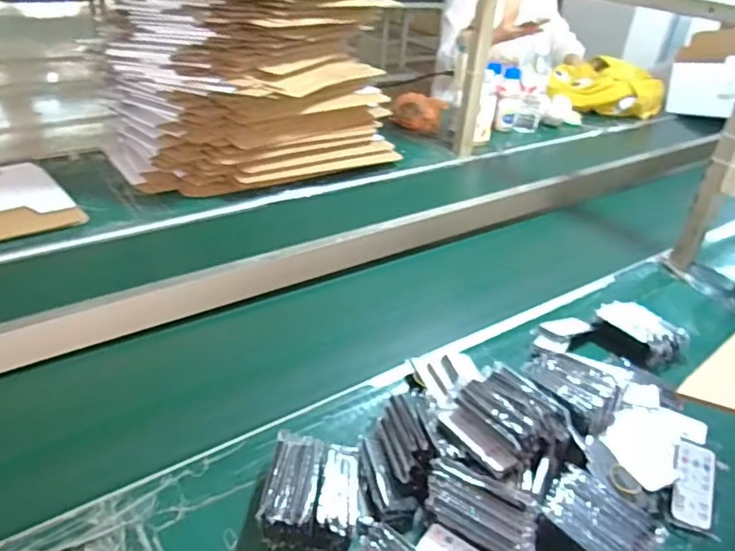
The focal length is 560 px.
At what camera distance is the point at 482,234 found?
1.026 metres

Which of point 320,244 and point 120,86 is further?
point 120,86

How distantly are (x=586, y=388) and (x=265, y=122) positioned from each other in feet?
2.495

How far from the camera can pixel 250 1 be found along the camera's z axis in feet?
3.160

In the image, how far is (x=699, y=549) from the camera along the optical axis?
21.36 inches

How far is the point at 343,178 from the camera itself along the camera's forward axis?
123.4 centimetres

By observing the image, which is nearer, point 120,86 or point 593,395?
point 593,395

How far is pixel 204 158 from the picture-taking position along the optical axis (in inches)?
42.30

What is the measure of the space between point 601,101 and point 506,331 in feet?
4.319

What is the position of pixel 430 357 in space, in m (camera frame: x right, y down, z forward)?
(0.082, 0.106, 0.723)

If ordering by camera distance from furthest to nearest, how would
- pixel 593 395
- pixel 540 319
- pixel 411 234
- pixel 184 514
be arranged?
pixel 411 234 > pixel 540 319 > pixel 593 395 > pixel 184 514

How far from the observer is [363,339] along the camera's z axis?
0.777m

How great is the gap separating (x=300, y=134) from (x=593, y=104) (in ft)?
3.690

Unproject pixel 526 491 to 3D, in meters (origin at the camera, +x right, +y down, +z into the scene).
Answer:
(0.151, 0.206, 0.533)

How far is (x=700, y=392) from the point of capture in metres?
0.473

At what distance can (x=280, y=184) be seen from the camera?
3.726 feet

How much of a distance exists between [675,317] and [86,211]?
1006mm

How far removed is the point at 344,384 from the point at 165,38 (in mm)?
712

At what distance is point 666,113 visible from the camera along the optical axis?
1946 mm

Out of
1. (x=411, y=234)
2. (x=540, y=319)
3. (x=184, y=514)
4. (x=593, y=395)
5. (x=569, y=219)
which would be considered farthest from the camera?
(x=569, y=219)

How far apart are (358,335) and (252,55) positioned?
558 mm

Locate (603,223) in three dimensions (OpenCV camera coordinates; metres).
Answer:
(0.491, -0.107, 1.162)

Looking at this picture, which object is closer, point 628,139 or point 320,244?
point 320,244
